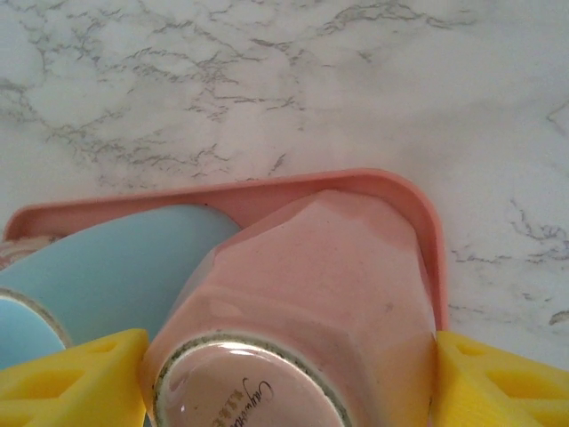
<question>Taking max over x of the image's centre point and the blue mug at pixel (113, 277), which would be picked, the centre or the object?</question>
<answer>The centre</answer>
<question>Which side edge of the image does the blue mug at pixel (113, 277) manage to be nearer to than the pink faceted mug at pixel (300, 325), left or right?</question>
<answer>Left</answer>
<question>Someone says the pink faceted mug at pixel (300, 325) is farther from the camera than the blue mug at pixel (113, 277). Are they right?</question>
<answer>No</answer>
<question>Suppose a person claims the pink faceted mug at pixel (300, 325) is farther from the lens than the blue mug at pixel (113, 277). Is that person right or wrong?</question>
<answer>Wrong</answer>
